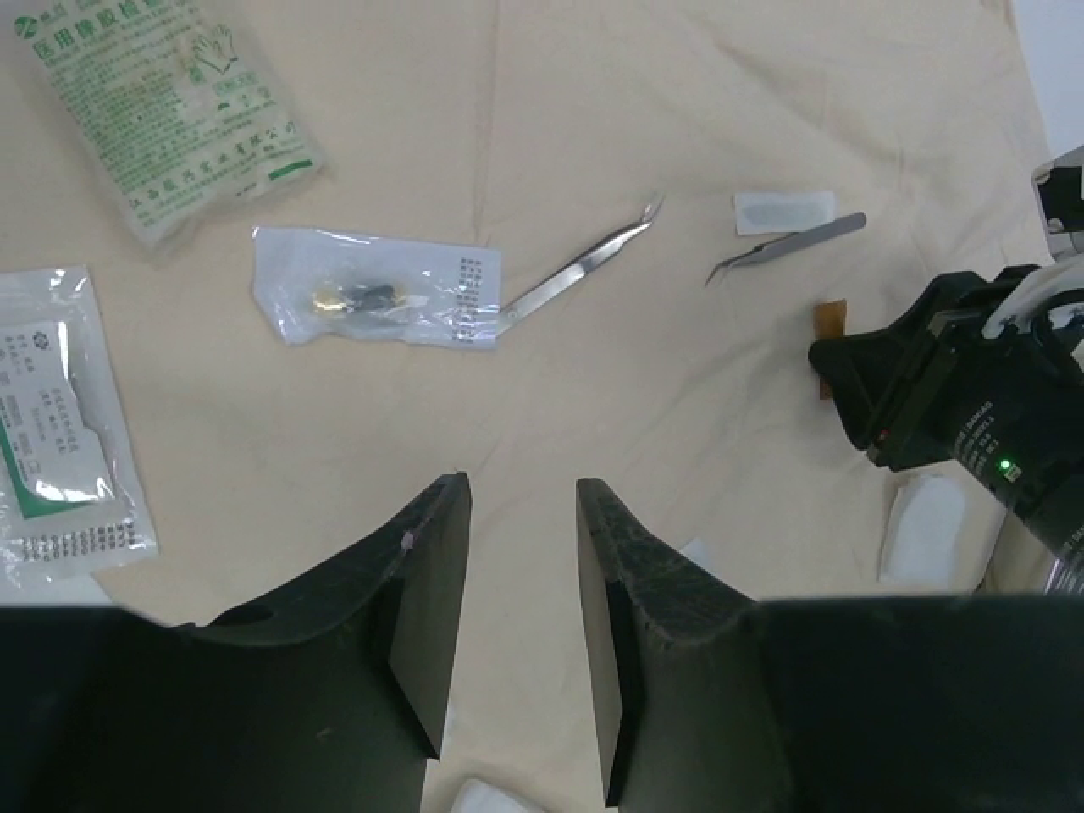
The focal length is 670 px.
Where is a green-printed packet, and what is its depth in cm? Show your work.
Location: (171, 102)
Endpoints: (83, 138), (240, 29)
Size in the image = sqrt((240 - 83)**2 + (138 - 29)**2) = 191 px
True size ~ 7.5 cm
Distance = focal length * true size / size in the image = 670 * 7.5 / 191 = 26.3 cm
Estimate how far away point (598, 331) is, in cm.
35.2
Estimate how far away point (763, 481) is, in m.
0.392
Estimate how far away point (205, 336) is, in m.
0.292
